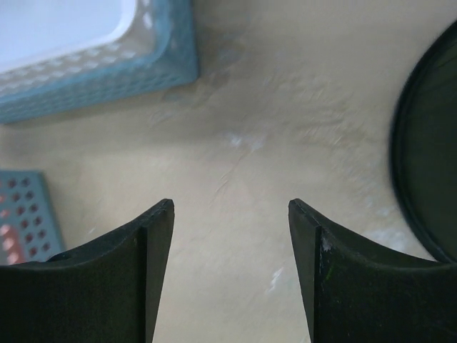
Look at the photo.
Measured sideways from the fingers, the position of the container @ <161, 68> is 0.052 metres to the left.
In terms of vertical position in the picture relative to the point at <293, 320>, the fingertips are further up.
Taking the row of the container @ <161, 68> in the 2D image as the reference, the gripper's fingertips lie below it.
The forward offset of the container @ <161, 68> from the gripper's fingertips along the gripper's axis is 0.110 metres.
